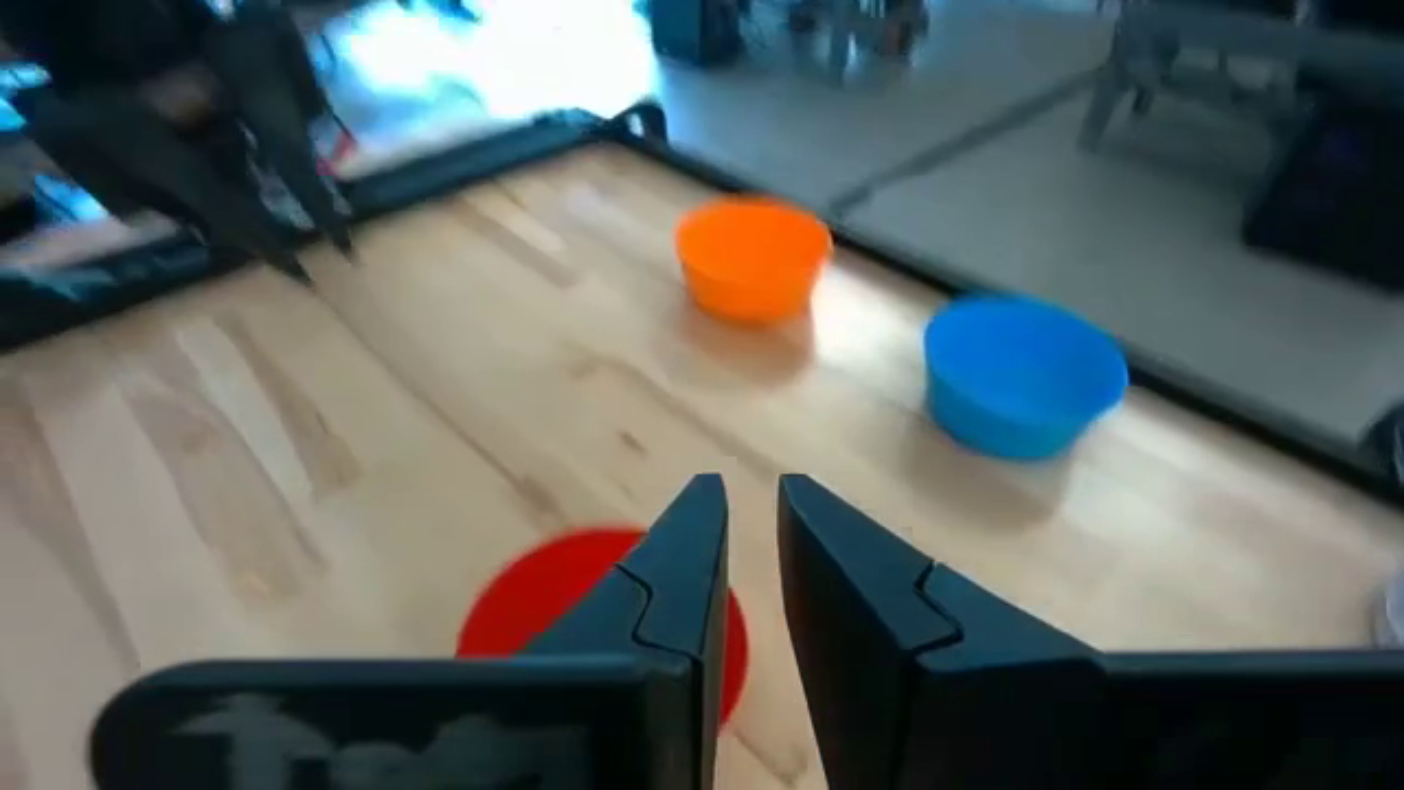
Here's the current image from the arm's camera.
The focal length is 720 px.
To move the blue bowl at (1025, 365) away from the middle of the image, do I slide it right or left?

Right

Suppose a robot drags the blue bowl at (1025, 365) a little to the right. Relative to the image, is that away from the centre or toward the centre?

Away from the centre

